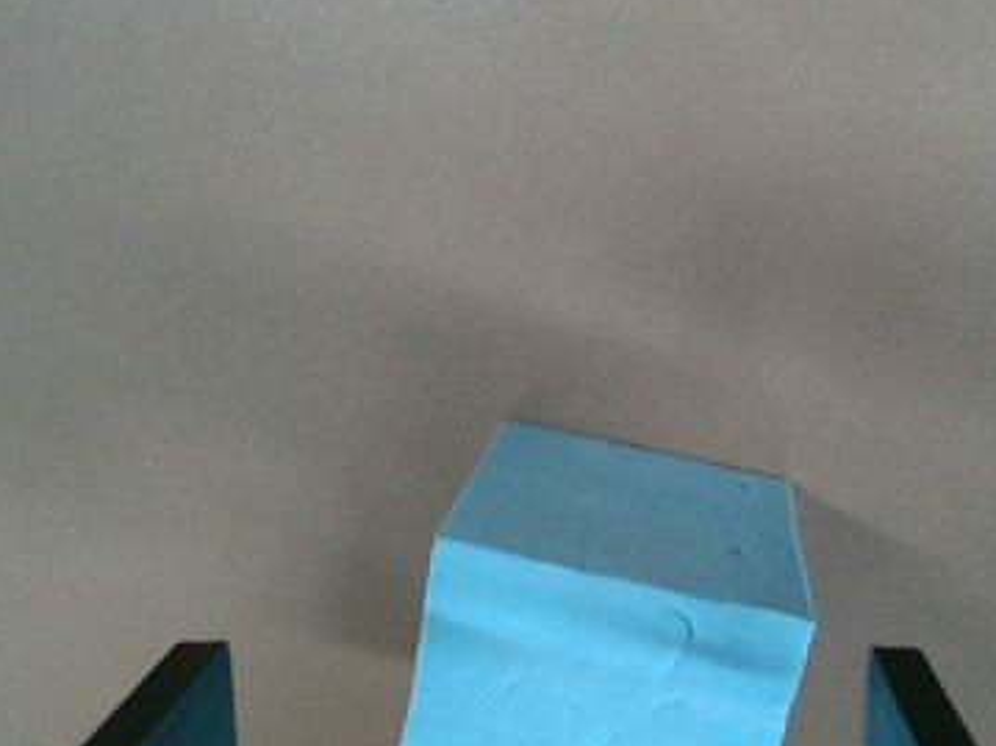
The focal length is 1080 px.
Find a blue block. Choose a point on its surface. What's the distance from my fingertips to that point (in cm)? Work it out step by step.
Where the fingertips would meet: at (548, 706), depth ≈ 16.4 cm
Blue block: at (617, 608), depth ≈ 16.9 cm
Forward = object depth - fingertip depth = 16.9 - 16.4 = 0.5 cm
Right of the fingertips ≈ 1.0 cm
Down from the fingertips ≈ -1.4 cm
Straight-line distance = √(forward² + right² + down²) = √(0.5² + 1.0² + (-1.4)²) = 1.8 cm
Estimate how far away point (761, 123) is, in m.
0.209
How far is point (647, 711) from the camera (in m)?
0.172
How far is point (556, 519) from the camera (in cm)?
18.4
